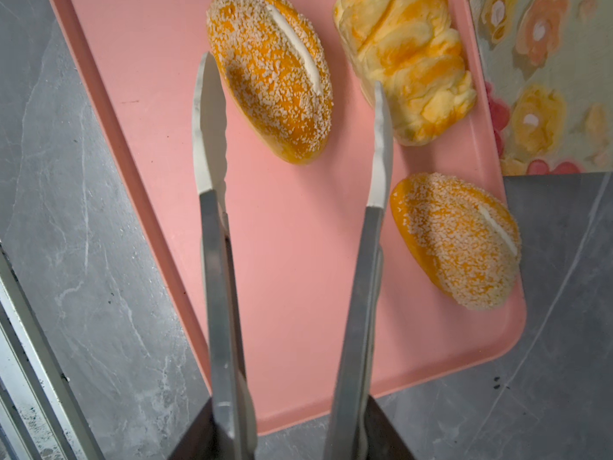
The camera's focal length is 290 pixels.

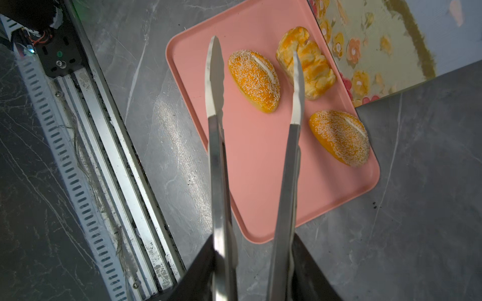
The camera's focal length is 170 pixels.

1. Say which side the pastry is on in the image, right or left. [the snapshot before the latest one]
right
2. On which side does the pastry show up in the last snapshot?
right
